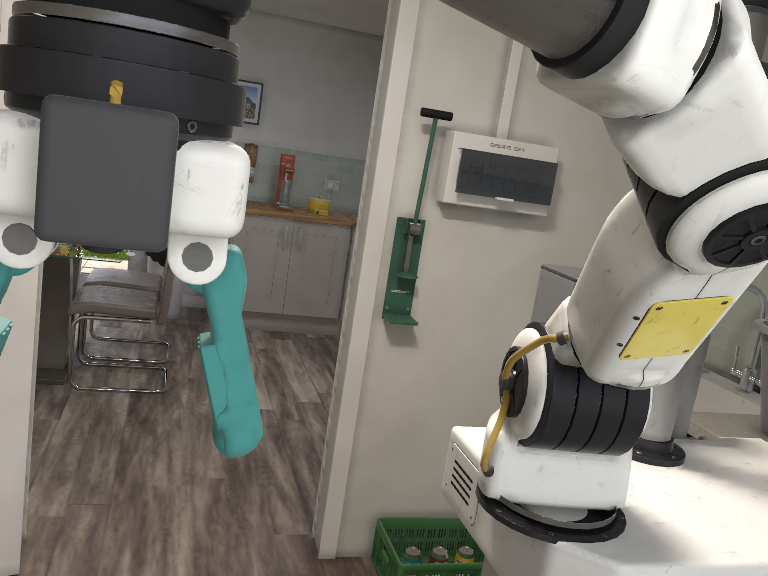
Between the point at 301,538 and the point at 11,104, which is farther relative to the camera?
the point at 301,538

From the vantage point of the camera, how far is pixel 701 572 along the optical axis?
1.845 feet

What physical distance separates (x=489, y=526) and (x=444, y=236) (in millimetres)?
1826

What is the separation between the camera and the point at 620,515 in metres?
0.620

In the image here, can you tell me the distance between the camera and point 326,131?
5.775 meters

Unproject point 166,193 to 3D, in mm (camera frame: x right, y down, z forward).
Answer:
(-55, -24, 182)

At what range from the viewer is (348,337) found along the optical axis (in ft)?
8.175

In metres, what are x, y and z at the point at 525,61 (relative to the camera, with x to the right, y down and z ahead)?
(0.468, -0.750, 2.386)

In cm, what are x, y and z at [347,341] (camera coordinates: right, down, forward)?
(-12.7, 18.6, 250.0)

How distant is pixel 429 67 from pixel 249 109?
11.583 feet

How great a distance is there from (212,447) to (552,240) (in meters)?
1.837

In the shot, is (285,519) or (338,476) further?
(285,519)

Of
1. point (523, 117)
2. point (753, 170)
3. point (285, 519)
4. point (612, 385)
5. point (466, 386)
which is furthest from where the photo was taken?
point (285, 519)

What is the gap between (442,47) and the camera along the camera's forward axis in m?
2.303

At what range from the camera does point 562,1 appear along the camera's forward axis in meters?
0.255

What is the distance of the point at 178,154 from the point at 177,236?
0.029 meters

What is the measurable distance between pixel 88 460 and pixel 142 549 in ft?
2.360

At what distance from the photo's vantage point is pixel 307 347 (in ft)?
16.987

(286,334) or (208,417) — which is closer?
(208,417)

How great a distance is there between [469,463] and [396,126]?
173.0 centimetres

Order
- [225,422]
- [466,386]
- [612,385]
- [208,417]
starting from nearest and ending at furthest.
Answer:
[225,422] → [612,385] → [466,386] → [208,417]

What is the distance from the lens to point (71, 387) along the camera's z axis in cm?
378.6

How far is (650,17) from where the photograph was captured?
265mm
